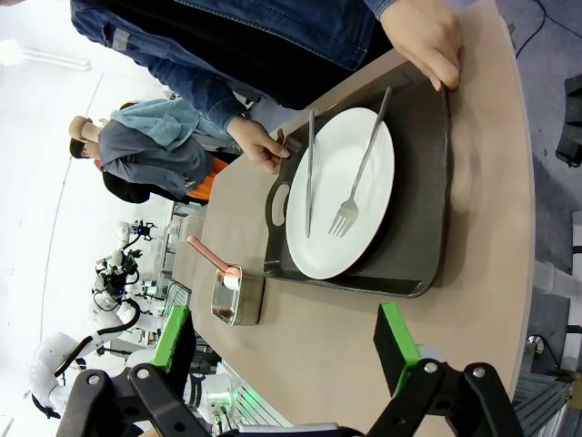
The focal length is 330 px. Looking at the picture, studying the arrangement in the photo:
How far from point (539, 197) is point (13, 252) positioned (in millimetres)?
4974

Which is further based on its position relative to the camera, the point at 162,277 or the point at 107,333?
the point at 162,277

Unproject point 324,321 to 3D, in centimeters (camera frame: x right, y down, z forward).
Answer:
(4.7, 14.1, 46.4)

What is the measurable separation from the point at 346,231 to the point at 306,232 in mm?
118

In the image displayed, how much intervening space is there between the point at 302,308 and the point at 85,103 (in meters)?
5.01

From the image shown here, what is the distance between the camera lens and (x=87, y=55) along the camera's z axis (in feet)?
12.83

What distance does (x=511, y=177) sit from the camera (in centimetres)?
25.6

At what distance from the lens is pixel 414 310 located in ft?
1.08

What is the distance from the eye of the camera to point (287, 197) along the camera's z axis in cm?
63.7

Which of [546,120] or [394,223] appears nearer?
[394,223]

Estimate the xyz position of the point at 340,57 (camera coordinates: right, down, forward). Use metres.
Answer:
(0.089, -0.304, 0.548)

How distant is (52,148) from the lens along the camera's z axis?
363.8cm

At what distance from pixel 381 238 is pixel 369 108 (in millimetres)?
207

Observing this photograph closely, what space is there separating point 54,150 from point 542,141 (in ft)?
16.54

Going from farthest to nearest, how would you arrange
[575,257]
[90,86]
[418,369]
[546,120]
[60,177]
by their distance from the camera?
[90,86] > [60,177] > [546,120] > [575,257] > [418,369]

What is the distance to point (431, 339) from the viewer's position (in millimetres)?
298

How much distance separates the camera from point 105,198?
391.1 centimetres

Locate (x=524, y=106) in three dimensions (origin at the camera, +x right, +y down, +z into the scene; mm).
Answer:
(226, -114, 251)

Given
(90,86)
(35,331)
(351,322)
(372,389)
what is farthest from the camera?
(90,86)

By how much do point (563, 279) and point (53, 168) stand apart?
501.5 cm

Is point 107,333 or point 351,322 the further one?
point 107,333

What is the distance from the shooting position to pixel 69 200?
3665 millimetres

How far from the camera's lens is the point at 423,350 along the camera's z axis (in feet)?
0.34
